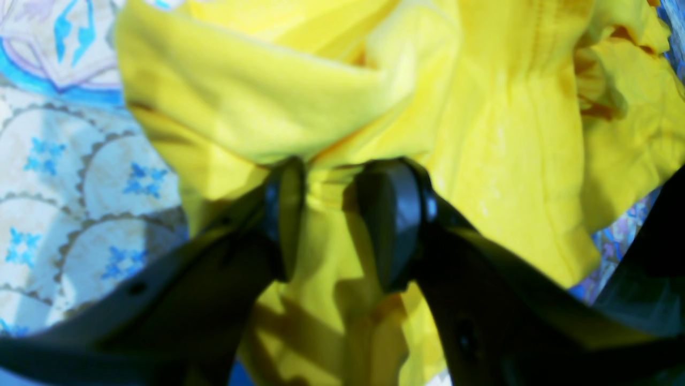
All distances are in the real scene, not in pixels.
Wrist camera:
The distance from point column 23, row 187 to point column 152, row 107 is 1.6 inches.
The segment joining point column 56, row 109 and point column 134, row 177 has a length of 1.1 inches.
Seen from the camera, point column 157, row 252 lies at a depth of 3.7 inches.
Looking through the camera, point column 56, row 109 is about 3.2 inches away.
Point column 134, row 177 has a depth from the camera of 3.5 inches.
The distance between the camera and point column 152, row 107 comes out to 3.4 inches.
